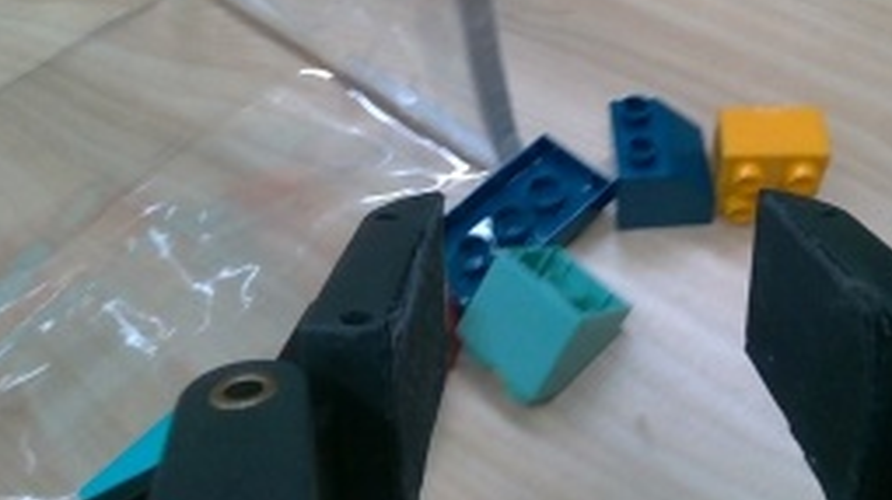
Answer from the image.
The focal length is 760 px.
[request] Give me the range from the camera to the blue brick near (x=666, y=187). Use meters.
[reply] approx. 0.230 meters
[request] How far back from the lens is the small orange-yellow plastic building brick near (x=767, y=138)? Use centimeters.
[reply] approx. 22.5 centimeters
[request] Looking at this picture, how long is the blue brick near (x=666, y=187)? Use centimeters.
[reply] approx. 4.0 centimeters
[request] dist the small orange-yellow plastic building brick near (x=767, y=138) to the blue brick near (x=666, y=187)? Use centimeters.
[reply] approx. 3.3 centimeters
